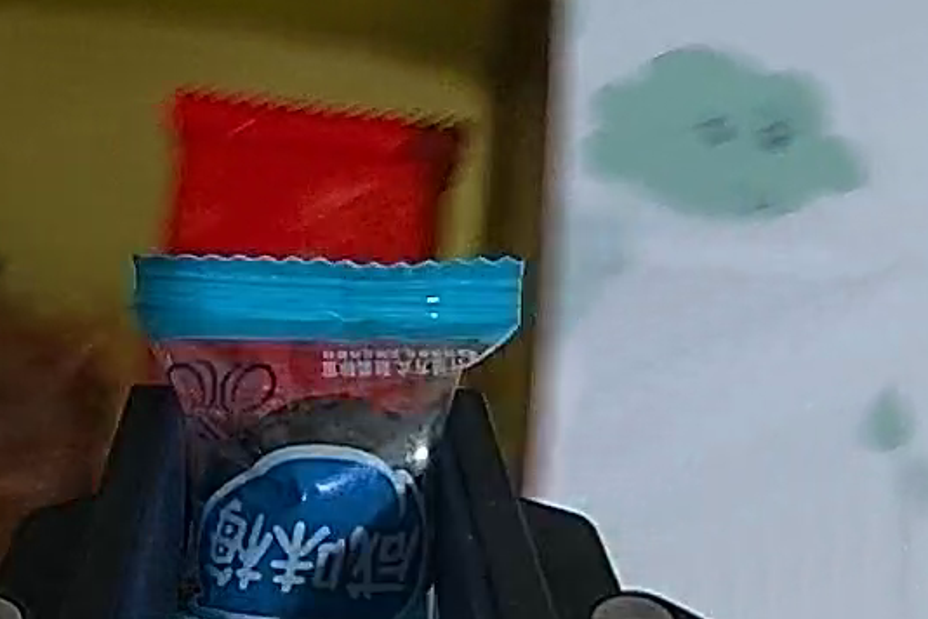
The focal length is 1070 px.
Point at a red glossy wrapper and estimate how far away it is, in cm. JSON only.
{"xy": [271, 179], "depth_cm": 21.0}
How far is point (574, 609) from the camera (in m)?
0.078
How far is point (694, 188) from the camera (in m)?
0.226
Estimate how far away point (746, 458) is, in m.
0.199
